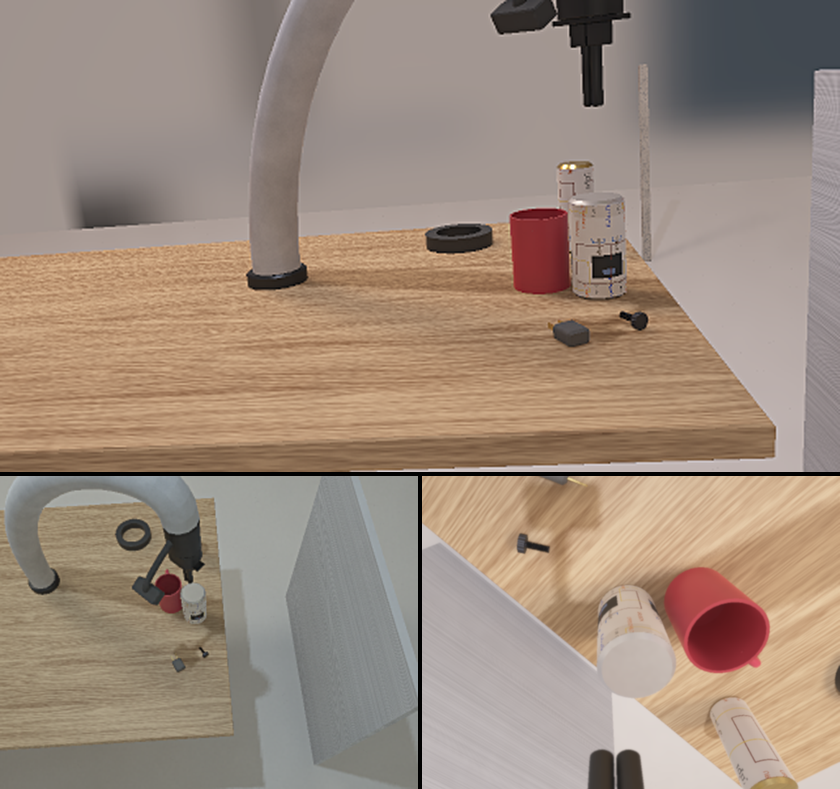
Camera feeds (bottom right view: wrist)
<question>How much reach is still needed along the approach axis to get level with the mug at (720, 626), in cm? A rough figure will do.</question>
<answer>In the gripper's forward direction, the gap from the tips to the mug at (720, 626) measures 21cm.</answer>
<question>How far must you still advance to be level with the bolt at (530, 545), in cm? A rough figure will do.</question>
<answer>The forward offset of the bolt at (530, 545) from the gripper's fingertips along the approach axis is 22cm.</answer>
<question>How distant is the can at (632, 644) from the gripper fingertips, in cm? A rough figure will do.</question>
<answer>The distance separating the can at (632, 644) from the fingertips is 11cm.</answer>
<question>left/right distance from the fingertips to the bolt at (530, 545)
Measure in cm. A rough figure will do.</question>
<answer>The off-center distance of the bolt at (530, 545) from the gripper centerline is 8cm to the left.</answer>
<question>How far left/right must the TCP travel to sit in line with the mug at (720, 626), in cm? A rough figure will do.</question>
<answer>The sideways correction needed to align the end effector with the mug at (720, 626) is 12cm to the right.</answer>
